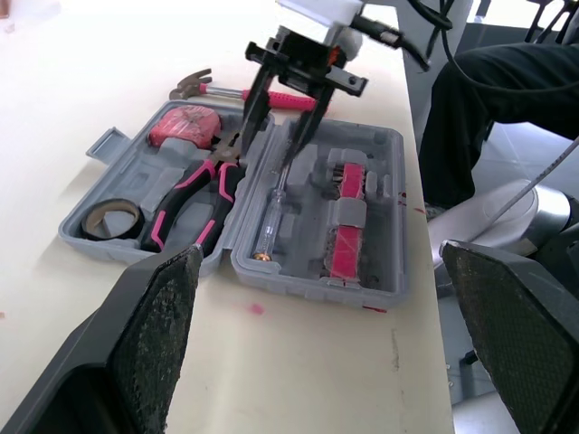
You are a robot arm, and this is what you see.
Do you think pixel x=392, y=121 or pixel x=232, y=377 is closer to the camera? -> pixel x=232, y=377
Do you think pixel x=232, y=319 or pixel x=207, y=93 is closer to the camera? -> pixel x=232, y=319
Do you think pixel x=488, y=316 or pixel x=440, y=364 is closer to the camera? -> pixel x=488, y=316
